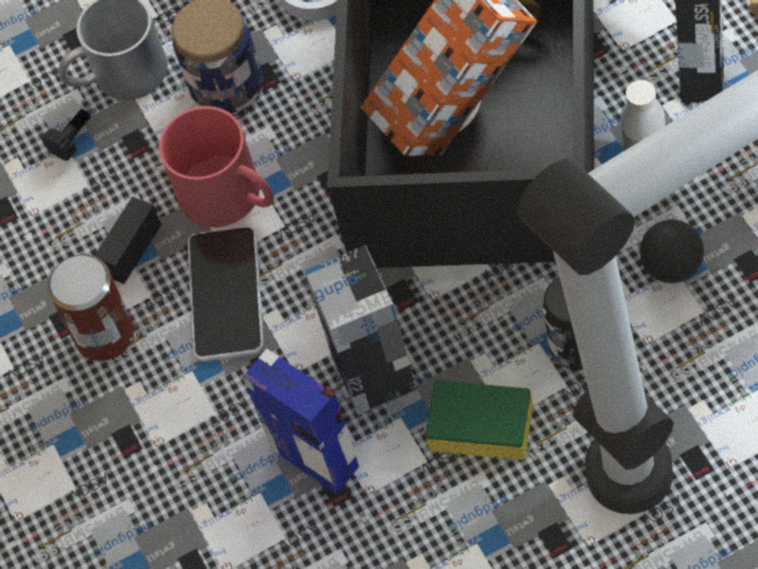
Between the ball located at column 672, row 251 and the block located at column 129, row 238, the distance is 58 centimetres.
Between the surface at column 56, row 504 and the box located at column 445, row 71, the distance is 60 centimetres.
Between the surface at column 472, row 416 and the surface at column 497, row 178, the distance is 24 centimetres.
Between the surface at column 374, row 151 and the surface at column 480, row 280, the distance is 20 centimetres.
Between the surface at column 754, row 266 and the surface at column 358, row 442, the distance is 45 centimetres.
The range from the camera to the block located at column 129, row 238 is 276 centimetres.
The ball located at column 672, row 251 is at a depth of 264 centimetres.
